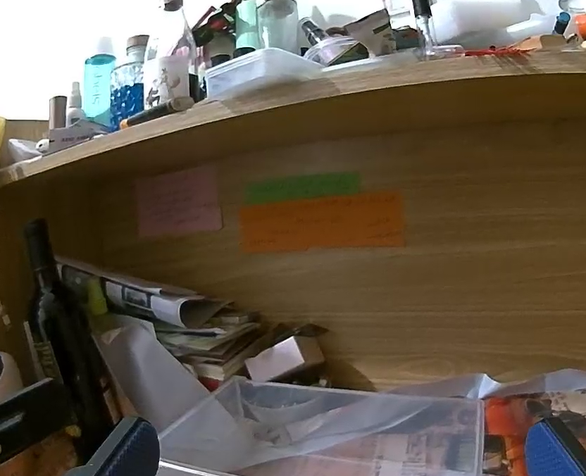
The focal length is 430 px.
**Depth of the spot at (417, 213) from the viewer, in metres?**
Close to 0.470 metres.

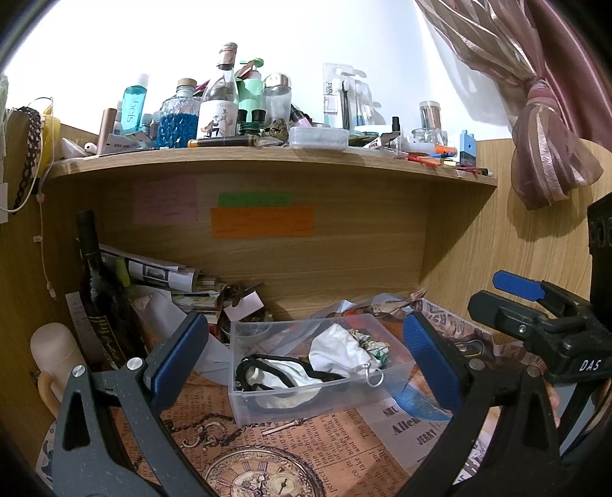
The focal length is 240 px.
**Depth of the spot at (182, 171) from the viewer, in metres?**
Close to 0.322 metres.

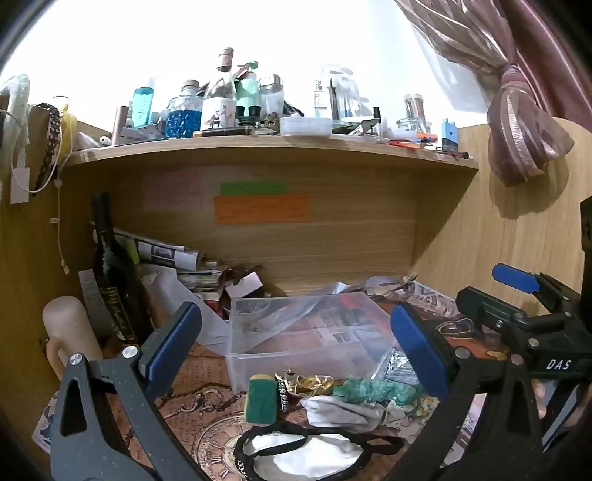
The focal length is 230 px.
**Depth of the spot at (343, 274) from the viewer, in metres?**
Close to 0.566 metres.

